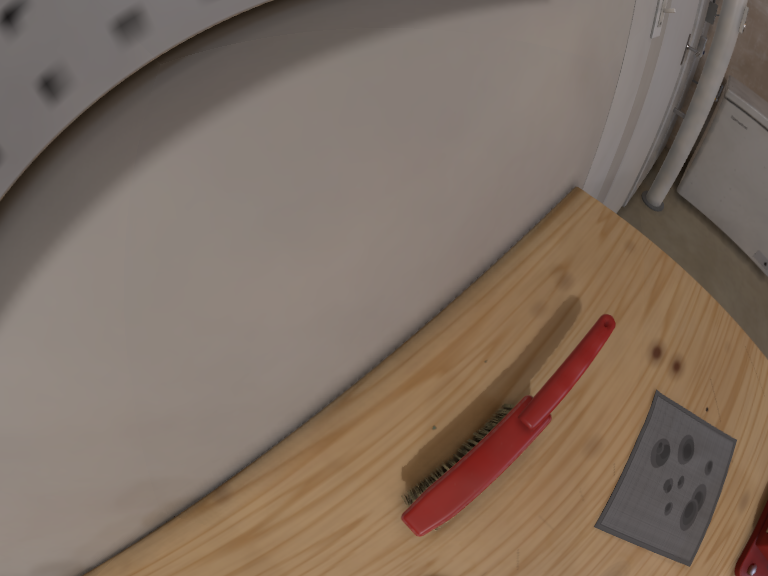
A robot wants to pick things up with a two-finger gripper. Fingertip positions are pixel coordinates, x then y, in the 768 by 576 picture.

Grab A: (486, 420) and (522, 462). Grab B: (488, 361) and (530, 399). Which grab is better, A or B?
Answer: A

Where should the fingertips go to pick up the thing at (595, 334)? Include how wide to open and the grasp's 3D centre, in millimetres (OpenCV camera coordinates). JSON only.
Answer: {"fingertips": [[500, 404], [541, 444]], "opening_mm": 58, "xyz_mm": [130, 130, 278]}

